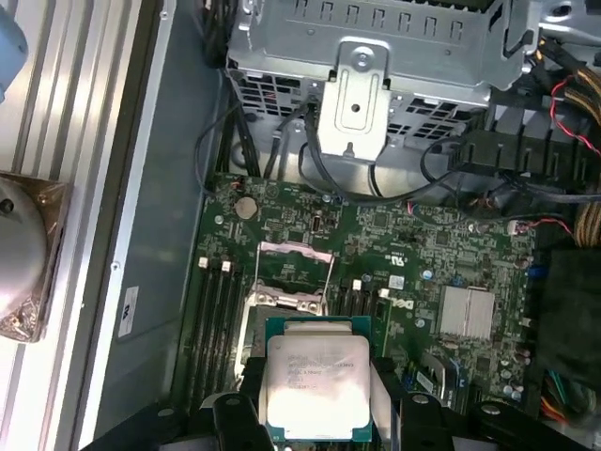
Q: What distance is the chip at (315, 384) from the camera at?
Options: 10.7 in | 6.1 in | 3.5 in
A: 6.1 in
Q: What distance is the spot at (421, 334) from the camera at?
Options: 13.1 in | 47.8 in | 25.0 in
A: 13.1 in
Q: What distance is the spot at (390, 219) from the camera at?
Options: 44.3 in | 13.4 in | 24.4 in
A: 13.4 in
